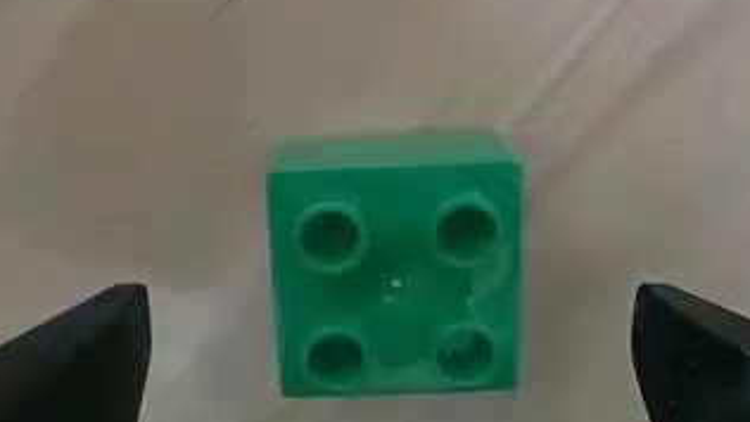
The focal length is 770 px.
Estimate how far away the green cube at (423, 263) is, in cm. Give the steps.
Physical span ≈ 3.0 cm
Edges: (271, 263), (518, 263)
Span in pixels = 518 − 271 = 247 px
Depth = focal length × physical span / span in pixels = 770 × 3.0 / 247 = 9.4 cm
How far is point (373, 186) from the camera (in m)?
0.092
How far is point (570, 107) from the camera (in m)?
0.112
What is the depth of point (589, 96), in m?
0.112
